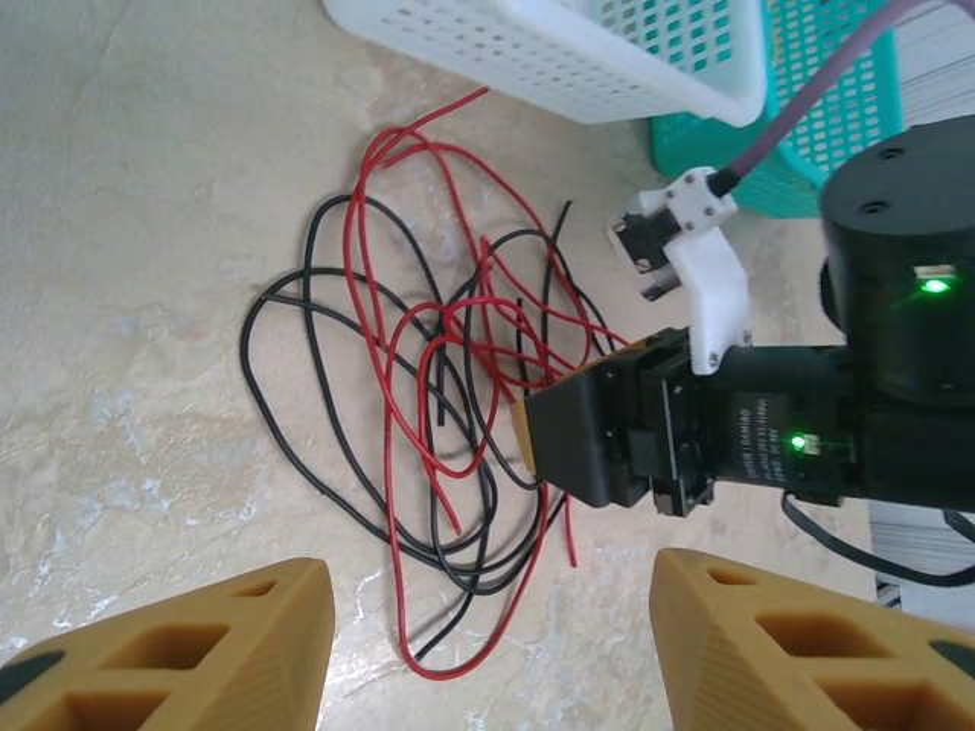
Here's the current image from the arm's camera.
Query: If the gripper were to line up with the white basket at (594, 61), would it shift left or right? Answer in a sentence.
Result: The white basket lies to the gripper's right.
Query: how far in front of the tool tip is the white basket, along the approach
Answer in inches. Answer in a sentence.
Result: The axial distance from the jaws to the white basket is 8.2 inches.
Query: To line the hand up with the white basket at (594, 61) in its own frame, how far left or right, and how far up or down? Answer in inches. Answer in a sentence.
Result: In the gripper frame, pointing the fingers straight at the white basket at (594, 61) calls for a shift of 1.8 inches to the right and 3.0 inches up.
